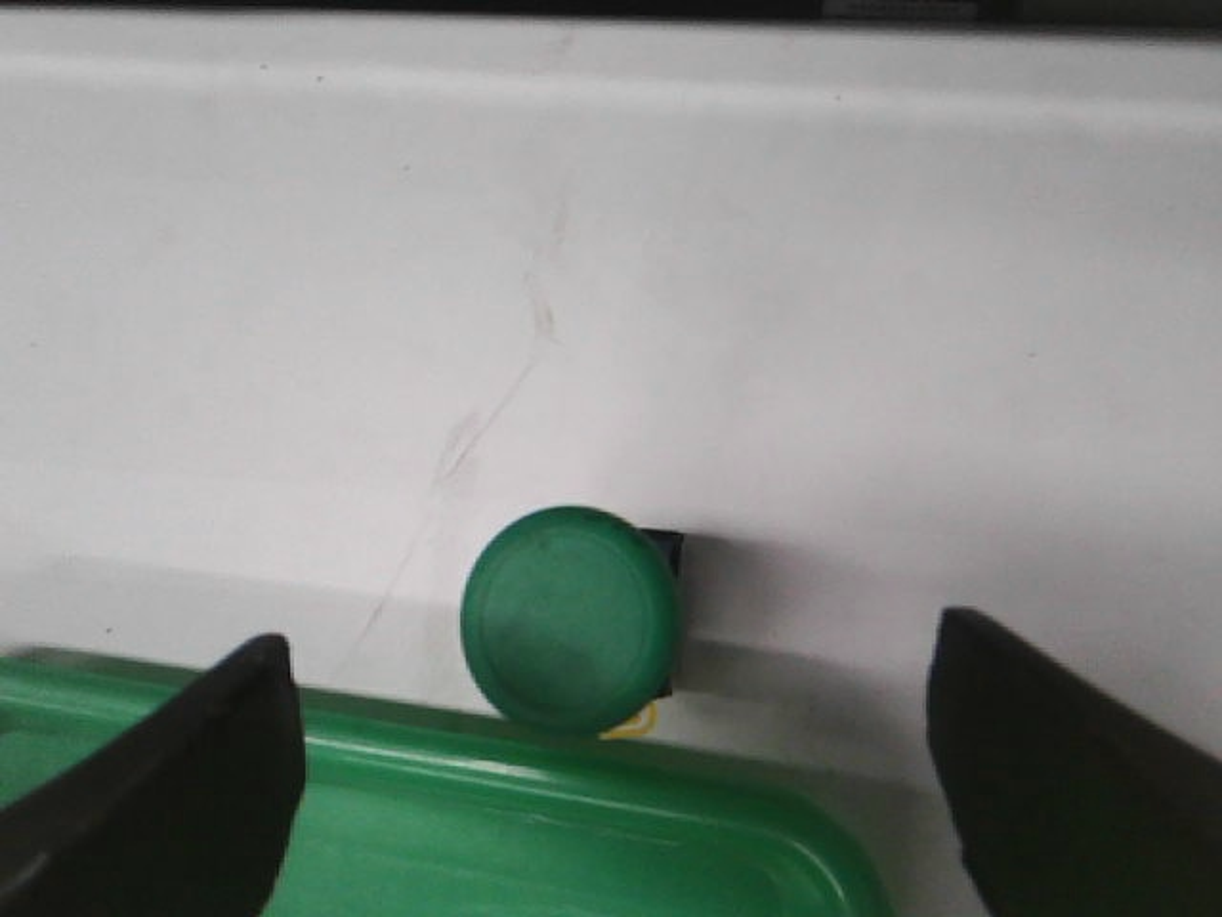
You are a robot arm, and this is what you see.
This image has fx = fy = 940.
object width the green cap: 3.8 cm
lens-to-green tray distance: 23.4 cm
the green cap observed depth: 16.4 cm
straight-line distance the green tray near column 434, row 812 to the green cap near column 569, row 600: 10.2 cm
